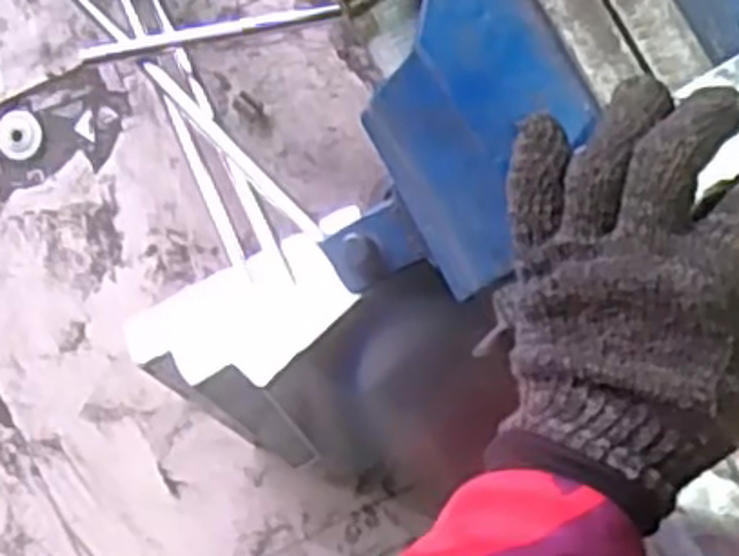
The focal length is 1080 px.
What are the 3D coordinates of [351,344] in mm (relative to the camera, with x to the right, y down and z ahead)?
(-23, 79, 1298)

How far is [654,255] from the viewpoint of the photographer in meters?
0.424

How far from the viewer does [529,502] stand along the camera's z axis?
40.4 centimetres

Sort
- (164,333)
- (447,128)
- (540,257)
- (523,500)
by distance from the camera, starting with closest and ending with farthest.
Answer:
1. (523,500)
2. (540,257)
3. (447,128)
4. (164,333)

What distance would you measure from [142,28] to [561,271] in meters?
0.826

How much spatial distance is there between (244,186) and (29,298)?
15.79 inches

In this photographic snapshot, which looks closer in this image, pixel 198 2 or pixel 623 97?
pixel 623 97

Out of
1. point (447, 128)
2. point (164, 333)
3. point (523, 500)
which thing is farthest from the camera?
point (164, 333)

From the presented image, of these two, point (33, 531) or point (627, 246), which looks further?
point (33, 531)

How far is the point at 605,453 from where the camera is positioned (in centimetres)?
42.1

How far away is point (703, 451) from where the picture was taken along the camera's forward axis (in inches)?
16.83

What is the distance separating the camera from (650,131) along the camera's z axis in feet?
1.411

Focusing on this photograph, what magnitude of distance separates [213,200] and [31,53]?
0.379m

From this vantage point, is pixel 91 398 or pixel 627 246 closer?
pixel 627 246

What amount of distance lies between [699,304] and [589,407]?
0.058 m

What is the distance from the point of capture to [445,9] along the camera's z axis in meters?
0.488

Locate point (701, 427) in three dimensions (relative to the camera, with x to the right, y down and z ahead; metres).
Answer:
(0.124, 0.056, 0.421)

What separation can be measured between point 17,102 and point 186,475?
50.0 centimetres

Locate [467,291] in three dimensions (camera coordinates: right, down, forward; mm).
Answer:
(48, 7, 547)

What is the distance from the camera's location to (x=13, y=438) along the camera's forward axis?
4.308 feet

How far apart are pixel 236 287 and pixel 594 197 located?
63.4 centimetres

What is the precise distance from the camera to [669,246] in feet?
1.381

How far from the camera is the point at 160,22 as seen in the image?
3.777ft
